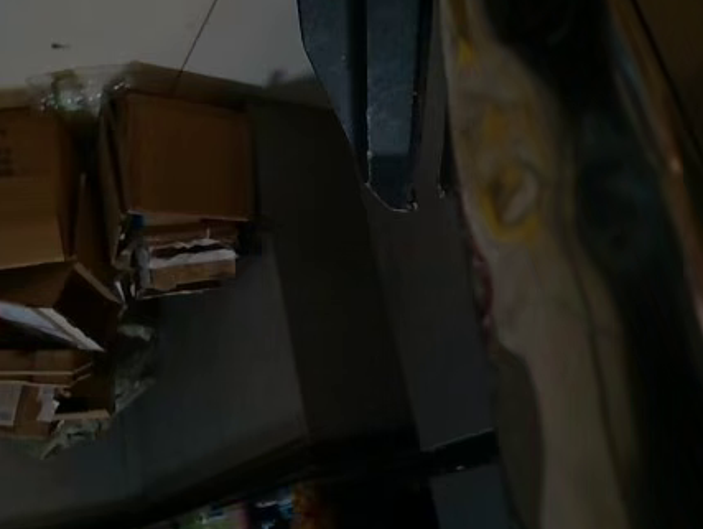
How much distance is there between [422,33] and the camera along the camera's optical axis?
0.216ft

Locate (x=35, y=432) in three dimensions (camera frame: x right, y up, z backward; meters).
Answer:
(-0.611, -0.325, -1.262)

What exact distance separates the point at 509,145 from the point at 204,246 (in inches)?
45.91

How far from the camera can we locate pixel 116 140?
1.17 metres

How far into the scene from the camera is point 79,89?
3.842 feet

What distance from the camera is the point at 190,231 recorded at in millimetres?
1166

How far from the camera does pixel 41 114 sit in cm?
117.5

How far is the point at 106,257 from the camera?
3.983 feet

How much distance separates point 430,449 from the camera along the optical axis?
0.87m

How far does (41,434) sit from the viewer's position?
1.28 metres

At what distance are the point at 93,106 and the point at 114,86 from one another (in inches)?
2.31

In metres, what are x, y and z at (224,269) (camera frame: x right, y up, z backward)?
(-0.235, -0.010, -1.216)

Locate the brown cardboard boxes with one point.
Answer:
[20,172]

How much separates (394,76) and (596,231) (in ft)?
0.12
